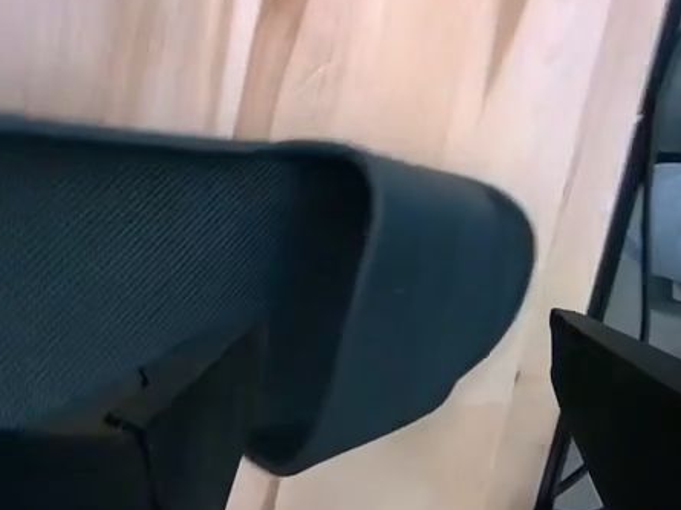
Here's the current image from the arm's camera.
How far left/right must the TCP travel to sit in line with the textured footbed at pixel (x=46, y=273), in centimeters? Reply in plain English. About 9.2 centimetres to the left, I think.
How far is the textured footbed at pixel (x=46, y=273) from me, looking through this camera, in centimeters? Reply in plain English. Approximately 12.4 centimetres.
